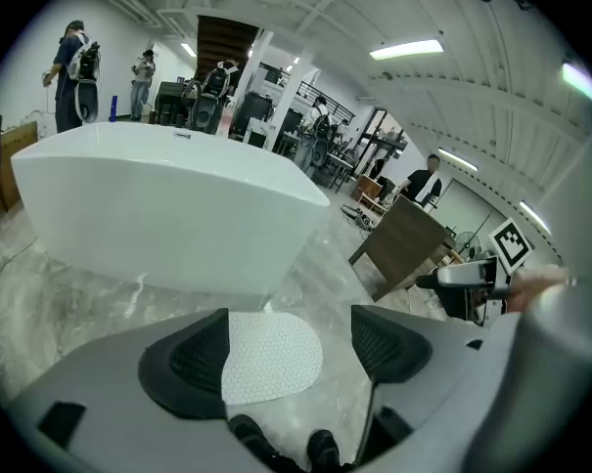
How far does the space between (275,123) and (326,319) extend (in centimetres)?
310.5

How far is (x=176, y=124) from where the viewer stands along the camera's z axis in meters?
1.74

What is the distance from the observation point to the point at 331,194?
10.697 feet

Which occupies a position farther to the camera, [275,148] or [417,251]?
[275,148]

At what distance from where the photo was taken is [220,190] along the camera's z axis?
344mm

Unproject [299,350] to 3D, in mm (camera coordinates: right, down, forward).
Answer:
(20, 531, 585)

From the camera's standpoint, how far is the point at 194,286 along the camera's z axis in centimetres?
57.2

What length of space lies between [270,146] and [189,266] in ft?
8.91

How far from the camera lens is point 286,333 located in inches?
24.77

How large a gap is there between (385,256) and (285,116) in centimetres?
288.2

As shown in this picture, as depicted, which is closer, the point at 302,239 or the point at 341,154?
the point at 302,239

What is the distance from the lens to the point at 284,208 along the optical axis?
1.435 ft

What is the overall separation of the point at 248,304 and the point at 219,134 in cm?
99.5

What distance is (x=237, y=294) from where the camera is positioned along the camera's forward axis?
68.6 cm

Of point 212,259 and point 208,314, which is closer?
point 208,314

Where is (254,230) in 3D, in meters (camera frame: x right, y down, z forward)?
(-0.131, -0.020, 0.461)

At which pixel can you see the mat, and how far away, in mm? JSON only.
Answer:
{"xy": [271, 356], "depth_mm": 520}

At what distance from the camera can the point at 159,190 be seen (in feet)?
0.94
